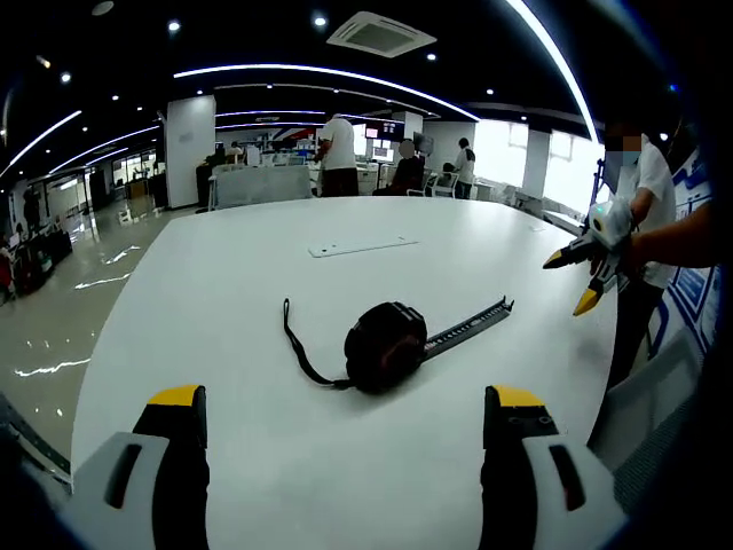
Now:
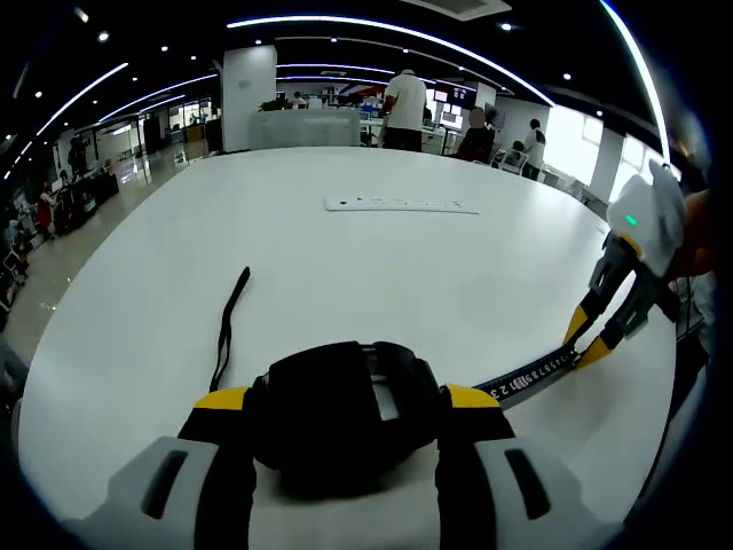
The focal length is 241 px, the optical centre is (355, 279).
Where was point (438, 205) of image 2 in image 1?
[388, 242]
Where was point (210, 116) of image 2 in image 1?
[152, 170]
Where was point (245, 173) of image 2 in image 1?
[229, 232]
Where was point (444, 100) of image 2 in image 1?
[375, 136]
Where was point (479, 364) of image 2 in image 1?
[436, 326]
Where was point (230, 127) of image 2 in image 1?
[175, 182]
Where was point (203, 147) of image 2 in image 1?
[147, 203]
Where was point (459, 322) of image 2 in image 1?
[419, 308]
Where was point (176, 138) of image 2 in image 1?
[120, 194]
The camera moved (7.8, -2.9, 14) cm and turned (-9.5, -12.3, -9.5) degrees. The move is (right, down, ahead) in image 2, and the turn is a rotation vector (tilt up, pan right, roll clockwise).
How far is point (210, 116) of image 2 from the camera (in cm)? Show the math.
Match in image 1: (152, 170)
Lens distortion: too large to triangulate
Depth ≈ 383.6 cm
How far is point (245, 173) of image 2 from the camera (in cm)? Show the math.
Match in image 1: (229, 232)
Lens distortion: too large to triangulate
Depth ≈ 51.0 cm
